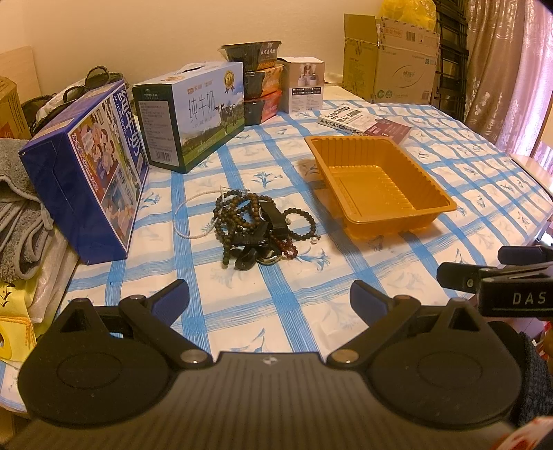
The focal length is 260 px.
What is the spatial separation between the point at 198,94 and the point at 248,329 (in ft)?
1.508

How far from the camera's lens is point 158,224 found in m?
0.418

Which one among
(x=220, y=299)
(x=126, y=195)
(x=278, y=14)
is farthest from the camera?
(x=278, y=14)

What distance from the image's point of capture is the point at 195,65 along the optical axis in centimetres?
53.9

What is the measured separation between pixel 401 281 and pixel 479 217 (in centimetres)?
30.2

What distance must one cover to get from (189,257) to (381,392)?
355mm

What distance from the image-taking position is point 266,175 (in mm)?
527

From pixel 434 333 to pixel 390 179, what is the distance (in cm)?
52.2

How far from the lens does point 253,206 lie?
1.345 ft

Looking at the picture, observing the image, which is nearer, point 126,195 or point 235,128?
point 126,195

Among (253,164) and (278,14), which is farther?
(278,14)

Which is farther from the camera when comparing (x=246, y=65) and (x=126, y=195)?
(x=246, y=65)

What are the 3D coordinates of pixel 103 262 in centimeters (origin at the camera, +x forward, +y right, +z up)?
(35.9, -27.6, -7.2)

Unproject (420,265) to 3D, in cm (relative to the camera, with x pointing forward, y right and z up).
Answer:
(34.1, 23.1, -7.0)

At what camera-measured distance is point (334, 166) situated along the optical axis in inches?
21.47

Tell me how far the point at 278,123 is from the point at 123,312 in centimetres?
74.1

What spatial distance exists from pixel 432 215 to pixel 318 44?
127.8cm

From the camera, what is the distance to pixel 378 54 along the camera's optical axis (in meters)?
0.824

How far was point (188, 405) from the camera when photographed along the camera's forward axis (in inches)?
1.64

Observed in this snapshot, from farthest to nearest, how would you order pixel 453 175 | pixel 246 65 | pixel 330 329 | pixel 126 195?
pixel 246 65, pixel 453 175, pixel 126 195, pixel 330 329

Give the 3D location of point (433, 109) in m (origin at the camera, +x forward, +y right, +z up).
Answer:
(0.989, 0.806, 0.538)

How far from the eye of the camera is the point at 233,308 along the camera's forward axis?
30.2 centimetres

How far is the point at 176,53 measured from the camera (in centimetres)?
102.5
